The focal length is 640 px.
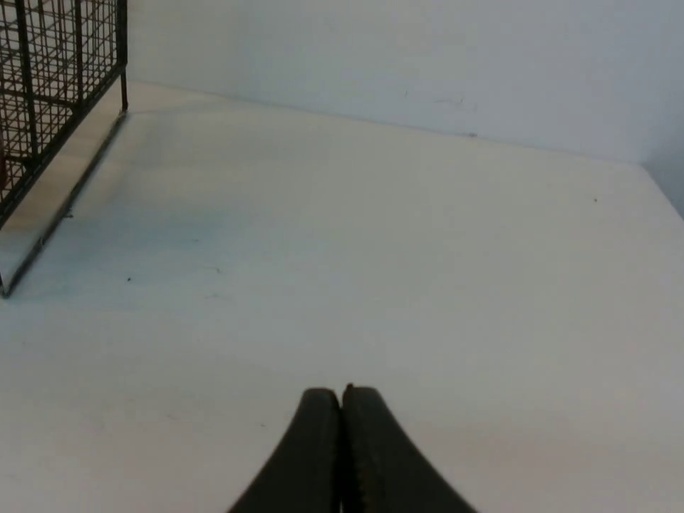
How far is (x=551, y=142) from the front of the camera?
585 mm

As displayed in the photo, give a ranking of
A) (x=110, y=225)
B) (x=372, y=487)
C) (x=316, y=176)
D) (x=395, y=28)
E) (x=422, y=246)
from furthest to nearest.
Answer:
(x=395, y=28), (x=316, y=176), (x=422, y=246), (x=110, y=225), (x=372, y=487)

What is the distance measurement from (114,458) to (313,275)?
162 millimetres

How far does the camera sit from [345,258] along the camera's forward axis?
0.407 metres

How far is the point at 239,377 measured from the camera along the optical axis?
313 mm

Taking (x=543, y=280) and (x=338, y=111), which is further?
(x=338, y=111)

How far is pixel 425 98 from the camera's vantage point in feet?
1.854

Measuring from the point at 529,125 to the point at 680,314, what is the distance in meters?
0.225

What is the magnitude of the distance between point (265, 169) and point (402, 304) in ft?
0.547

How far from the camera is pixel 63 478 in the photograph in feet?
0.836

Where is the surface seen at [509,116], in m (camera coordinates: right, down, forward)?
(0.146, -0.122, 0.571)

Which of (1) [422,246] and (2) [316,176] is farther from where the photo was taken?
(2) [316,176]

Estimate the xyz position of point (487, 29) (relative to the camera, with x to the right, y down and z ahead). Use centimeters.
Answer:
(11.6, -18.2, 52.7)

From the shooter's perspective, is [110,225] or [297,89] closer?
[110,225]

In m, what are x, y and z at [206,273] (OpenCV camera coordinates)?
(-0.079, 0.010, 0.374)

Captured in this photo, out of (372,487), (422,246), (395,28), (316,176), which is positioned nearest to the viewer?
(372,487)

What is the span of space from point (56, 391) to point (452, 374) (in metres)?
0.193

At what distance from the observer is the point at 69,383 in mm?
294

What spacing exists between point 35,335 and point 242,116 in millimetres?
292

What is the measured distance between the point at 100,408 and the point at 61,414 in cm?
1.6

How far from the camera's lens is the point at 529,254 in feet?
1.464

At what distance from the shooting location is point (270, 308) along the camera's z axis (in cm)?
35.8

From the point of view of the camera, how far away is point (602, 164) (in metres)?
0.582
